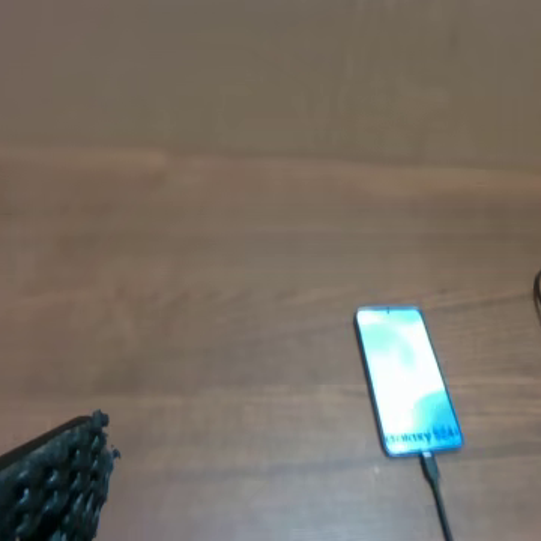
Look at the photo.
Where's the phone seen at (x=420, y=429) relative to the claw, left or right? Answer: right
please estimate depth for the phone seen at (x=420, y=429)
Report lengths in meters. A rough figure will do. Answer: around 0.44 metres
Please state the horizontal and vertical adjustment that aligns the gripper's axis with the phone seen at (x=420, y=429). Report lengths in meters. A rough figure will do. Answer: right by 0.07 metres and down by 0.25 metres
